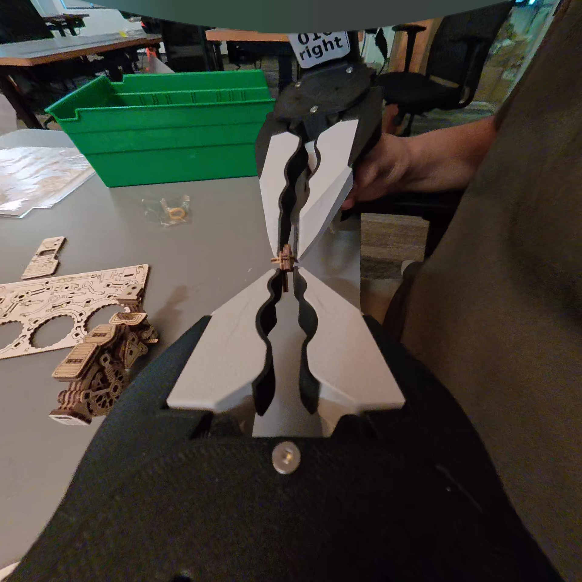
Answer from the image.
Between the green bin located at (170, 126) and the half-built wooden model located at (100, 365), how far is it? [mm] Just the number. 315
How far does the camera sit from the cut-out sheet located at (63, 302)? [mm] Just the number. 232
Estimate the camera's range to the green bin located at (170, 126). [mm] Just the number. 322
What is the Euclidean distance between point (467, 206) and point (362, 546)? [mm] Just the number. 269
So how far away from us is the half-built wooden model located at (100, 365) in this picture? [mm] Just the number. 157
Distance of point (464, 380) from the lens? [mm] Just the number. 175
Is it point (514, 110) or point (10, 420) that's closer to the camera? point (10, 420)
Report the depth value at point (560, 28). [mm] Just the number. 169
